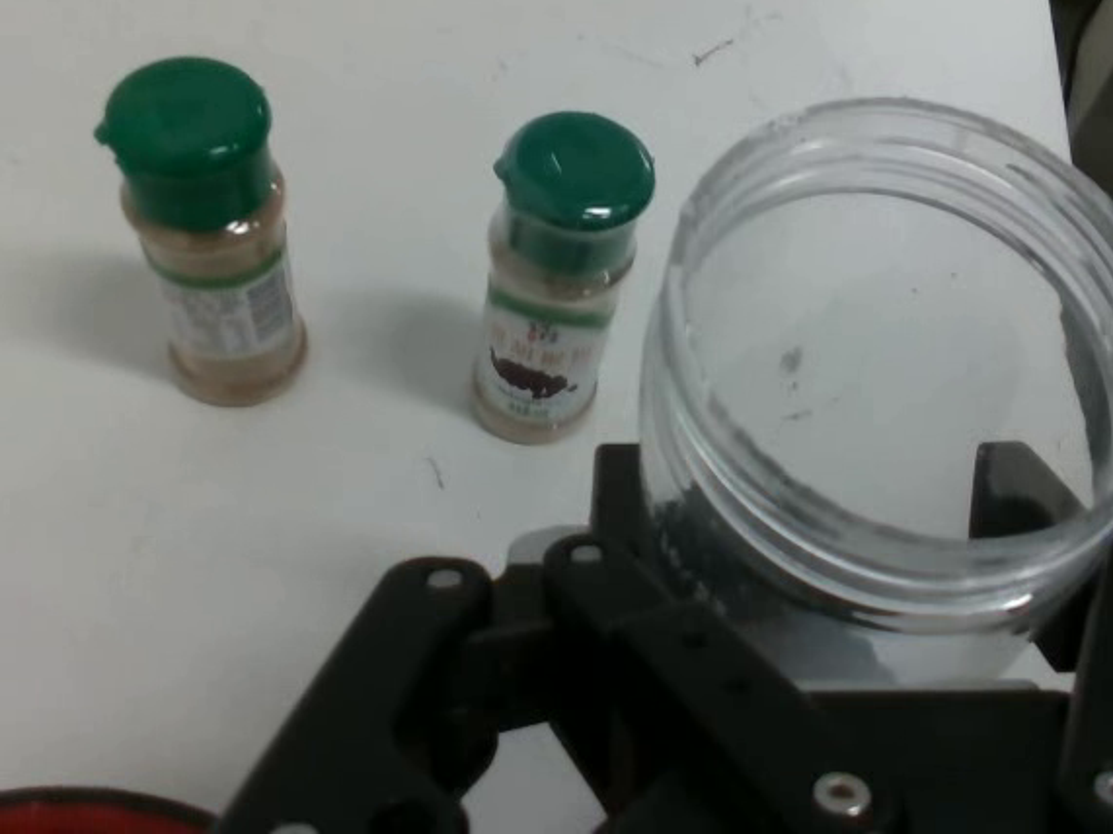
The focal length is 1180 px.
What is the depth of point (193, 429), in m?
0.339
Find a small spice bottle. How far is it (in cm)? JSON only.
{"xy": [188, 121], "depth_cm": 27.0}
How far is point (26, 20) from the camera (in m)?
0.418
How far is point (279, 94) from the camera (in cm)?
41.7
